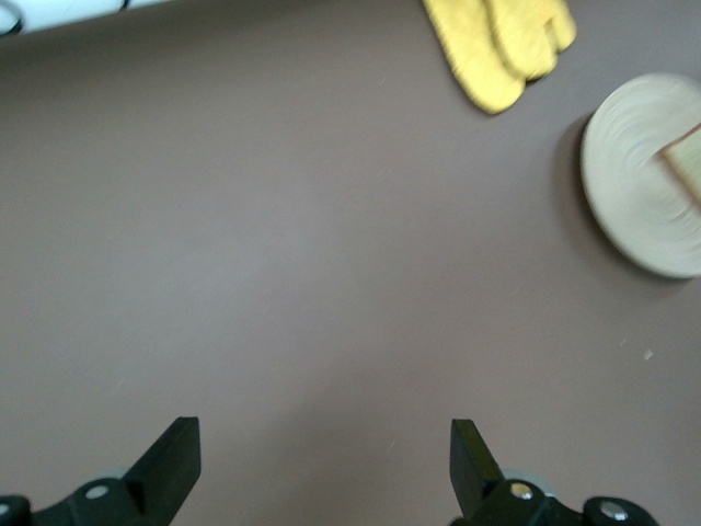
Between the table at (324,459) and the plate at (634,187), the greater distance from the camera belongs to the plate.
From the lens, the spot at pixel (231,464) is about 43.6 centimetres away.
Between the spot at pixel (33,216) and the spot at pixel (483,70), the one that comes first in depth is the spot at pixel (33,216).
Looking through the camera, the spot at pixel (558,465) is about 53.4 centimetres away.
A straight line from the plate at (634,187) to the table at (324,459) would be 56.6 centimetres long.
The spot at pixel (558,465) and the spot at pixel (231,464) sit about 40.1 centimetres from each other.
